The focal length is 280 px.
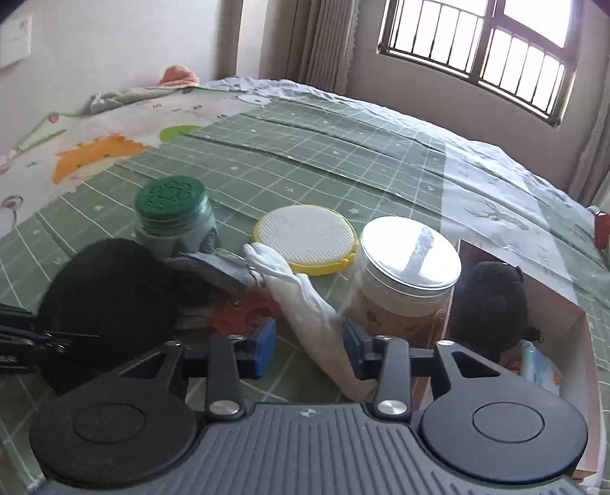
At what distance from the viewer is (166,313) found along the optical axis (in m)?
0.187

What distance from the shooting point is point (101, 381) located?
5.5cm

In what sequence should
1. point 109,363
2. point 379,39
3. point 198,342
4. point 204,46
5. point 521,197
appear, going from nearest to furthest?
1. point 109,363
2. point 198,342
3. point 521,197
4. point 204,46
5. point 379,39

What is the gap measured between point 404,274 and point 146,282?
0.576ft

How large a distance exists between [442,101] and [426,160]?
56.31 inches

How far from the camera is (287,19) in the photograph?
1486 mm

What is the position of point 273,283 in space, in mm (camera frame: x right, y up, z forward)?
(-27, -21, 220)

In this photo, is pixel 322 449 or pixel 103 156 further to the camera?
pixel 103 156

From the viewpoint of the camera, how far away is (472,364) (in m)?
0.075

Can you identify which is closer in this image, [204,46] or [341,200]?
[341,200]

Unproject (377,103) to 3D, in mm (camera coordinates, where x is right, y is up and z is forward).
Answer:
(487, 1088, 1778)

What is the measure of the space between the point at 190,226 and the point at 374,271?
14.8 centimetres

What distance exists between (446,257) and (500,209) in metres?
0.445

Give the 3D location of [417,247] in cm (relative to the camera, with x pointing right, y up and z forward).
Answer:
(7.5, 0.6, 18.6)

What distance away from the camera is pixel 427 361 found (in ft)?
0.271

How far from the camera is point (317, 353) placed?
195 millimetres

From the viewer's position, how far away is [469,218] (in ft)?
1.420

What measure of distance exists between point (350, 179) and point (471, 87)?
5.679 feet

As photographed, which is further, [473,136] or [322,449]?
[473,136]

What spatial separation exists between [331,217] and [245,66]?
1.497m

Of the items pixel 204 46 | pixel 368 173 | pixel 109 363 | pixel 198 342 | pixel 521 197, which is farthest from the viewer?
pixel 204 46

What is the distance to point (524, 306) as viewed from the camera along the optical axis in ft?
0.622

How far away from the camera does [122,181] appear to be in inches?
14.29
